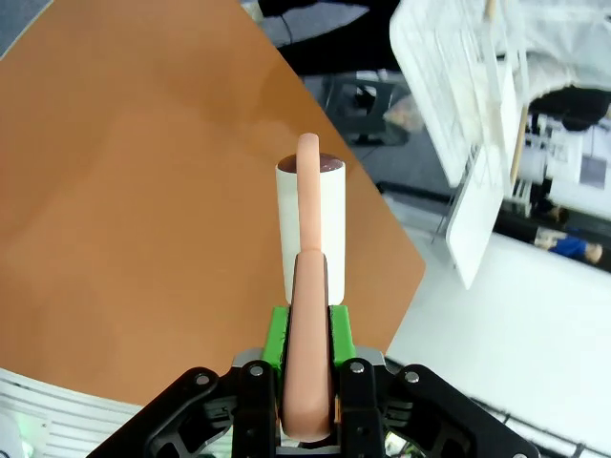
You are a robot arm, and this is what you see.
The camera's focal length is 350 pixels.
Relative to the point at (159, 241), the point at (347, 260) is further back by 320mm.
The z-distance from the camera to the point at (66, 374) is 362mm.
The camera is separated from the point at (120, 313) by 417mm.
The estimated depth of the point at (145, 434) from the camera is 73mm.
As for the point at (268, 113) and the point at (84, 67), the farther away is the point at (268, 113).
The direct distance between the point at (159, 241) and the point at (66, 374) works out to 233mm.
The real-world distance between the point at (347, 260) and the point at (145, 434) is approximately 701mm.
